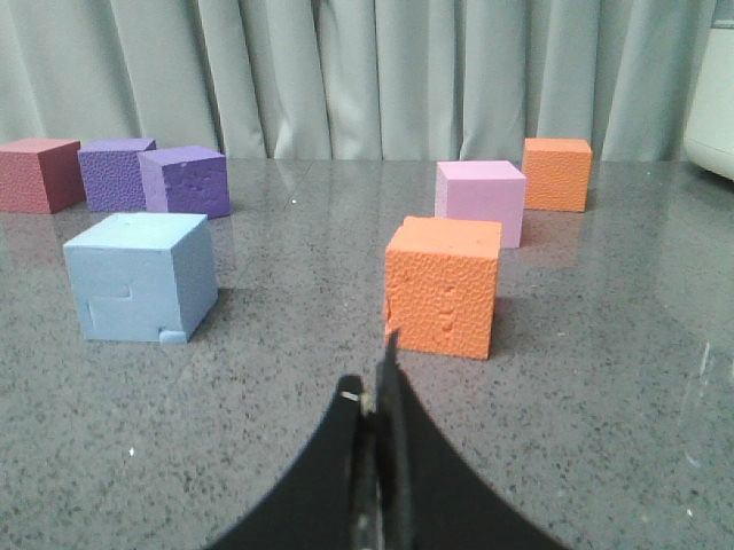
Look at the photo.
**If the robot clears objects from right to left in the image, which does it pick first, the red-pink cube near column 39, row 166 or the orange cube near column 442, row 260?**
the orange cube

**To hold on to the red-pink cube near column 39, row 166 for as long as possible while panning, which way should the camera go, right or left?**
left

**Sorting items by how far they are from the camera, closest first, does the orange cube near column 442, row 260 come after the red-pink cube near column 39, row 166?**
no

